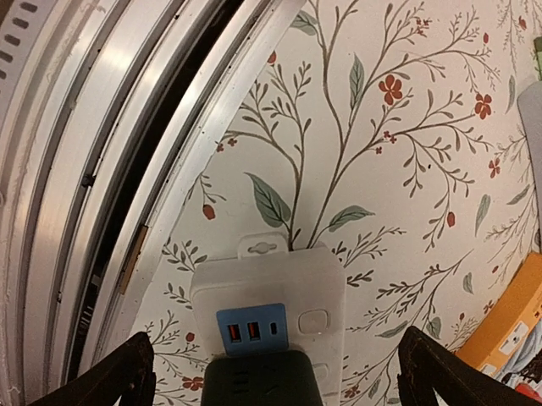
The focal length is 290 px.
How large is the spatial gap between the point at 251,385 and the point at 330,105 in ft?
0.47

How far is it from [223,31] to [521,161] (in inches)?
9.13

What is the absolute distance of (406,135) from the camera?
152 millimetres

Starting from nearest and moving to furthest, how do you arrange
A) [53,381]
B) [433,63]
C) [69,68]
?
1. [69,68]
2. [433,63]
3. [53,381]

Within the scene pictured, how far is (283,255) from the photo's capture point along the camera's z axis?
5.88 inches

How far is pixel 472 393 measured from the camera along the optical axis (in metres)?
0.05

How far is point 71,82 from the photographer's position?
0.12 metres

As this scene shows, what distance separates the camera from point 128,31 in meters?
0.12

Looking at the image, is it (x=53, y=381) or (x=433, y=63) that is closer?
(x=433, y=63)

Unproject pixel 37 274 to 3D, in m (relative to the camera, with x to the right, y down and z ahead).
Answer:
(-0.157, 0.049, 0.145)

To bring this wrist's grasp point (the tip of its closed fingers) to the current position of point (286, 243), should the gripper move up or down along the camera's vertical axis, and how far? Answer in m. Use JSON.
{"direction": "up", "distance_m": 0.030}

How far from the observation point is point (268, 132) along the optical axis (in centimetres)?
14.3

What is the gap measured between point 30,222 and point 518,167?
1.147ft

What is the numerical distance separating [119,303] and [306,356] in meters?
0.12

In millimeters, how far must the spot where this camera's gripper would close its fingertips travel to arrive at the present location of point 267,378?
41

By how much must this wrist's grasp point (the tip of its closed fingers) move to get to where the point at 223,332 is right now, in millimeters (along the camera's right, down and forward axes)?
(-26, 14, 41)

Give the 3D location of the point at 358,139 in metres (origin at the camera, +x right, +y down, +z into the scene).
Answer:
(0.047, -0.033, 0.149)

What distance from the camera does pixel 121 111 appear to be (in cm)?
13.3

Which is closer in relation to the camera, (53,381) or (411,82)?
(411,82)

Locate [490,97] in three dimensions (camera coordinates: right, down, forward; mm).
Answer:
(152, -72, 152)

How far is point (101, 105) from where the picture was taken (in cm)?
12.8

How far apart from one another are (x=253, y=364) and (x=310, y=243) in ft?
0.24

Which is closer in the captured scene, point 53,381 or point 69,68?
point 69,68

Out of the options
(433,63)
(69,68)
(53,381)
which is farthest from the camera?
(53,381)

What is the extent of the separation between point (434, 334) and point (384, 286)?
85 millimetres

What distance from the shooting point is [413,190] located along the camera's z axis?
0.16m

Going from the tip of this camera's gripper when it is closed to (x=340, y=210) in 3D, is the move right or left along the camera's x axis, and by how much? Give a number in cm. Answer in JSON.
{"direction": "right", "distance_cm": 3.7}
